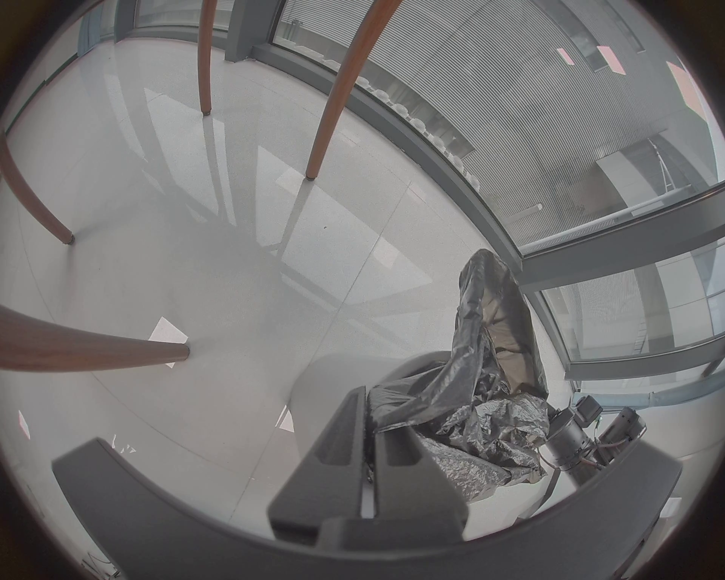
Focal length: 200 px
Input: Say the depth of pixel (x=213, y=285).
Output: 11.0 inches
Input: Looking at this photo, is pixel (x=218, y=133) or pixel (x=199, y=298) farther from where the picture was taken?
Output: Pixel (x=218, y=133)
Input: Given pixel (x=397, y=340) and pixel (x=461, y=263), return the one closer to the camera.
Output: Pixel (x=397, y=340)
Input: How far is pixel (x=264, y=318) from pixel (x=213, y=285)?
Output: 4.1 inches
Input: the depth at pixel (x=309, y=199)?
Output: 15.3 inches
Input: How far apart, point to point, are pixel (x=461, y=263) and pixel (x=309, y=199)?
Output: 19.5 inches
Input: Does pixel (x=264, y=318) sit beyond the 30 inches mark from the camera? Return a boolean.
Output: False
